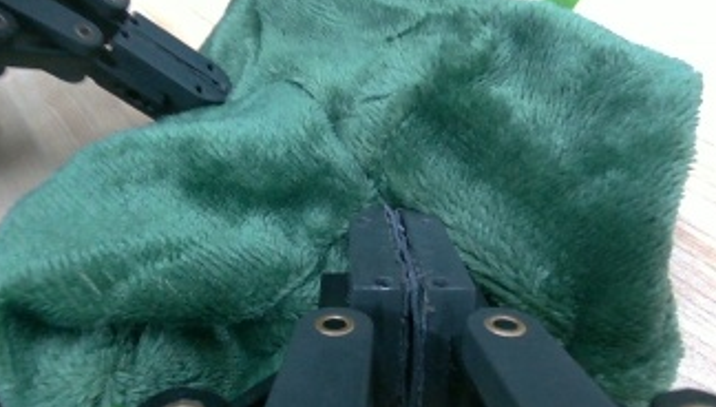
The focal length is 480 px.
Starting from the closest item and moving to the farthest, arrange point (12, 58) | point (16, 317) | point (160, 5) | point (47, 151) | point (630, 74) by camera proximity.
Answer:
1. point (16, 317)
2. point (630, 74)
3. point (12, 58)
4. point (47, 151)
5. point (160, 5)

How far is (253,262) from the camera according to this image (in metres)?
0.107

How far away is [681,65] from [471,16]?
0.152ft

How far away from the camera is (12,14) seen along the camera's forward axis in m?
0.130

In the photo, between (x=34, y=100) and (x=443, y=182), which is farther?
(x=34, y=100)

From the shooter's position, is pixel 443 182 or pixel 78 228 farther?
pixel 443 182

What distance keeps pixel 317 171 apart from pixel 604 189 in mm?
64

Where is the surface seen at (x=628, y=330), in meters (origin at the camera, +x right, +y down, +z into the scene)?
(0.050, 0.024, 0.088)

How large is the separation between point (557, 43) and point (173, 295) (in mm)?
98

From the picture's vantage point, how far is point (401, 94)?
12.5cm

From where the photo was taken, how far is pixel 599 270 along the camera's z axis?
0.291 ft

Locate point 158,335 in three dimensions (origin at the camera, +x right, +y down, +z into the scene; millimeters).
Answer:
(-40, 26, 94)

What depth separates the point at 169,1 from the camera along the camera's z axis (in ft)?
0.830

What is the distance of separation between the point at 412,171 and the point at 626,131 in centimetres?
4.7

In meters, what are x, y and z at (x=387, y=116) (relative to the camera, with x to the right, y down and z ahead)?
(0.008, -0.023, 0.126)

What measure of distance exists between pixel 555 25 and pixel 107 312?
10.9 centimetres

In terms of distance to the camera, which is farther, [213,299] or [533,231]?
[533,231]

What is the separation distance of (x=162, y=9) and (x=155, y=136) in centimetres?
18.4

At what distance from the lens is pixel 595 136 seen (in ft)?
0.359

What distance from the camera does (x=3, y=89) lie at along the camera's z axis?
24.0cm

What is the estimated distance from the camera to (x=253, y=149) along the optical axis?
11.9cm

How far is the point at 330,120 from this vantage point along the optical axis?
11.5 cm

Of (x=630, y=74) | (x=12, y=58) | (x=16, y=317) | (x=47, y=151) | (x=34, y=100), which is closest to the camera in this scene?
(x=16, y=317)
